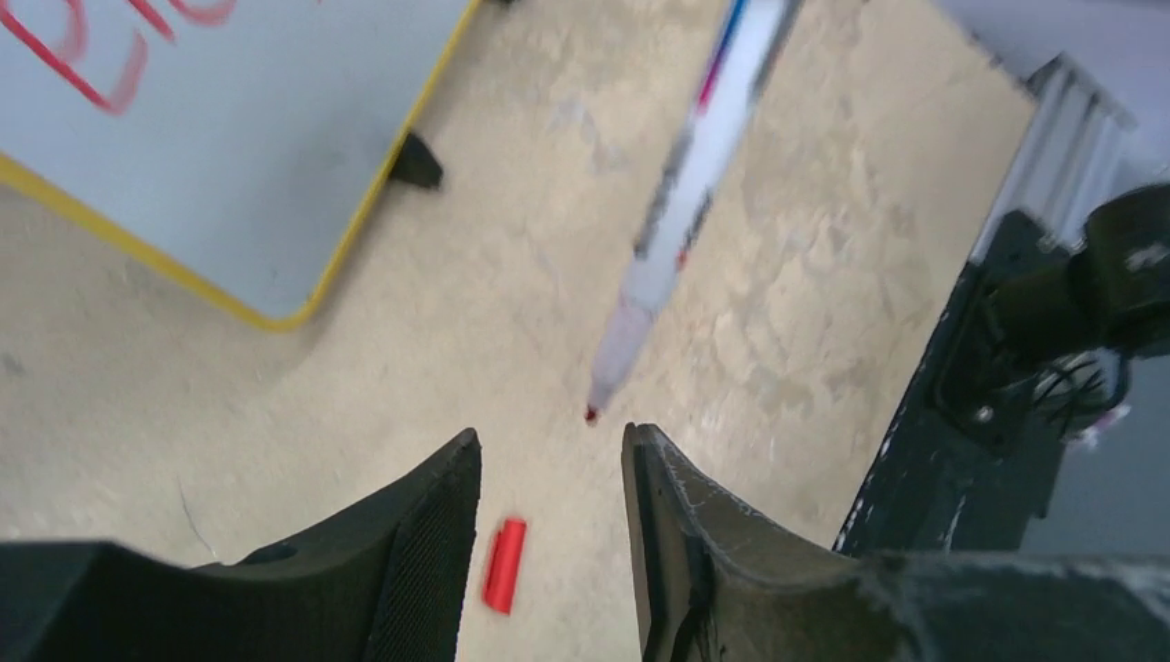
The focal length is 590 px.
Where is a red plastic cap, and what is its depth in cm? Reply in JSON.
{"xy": [509, 537], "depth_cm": 28.0}
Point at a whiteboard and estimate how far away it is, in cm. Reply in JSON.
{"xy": [204, 116], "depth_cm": 19.8}
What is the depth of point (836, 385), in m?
0.37
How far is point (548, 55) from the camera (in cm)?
36.8
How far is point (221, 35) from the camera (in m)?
0.20
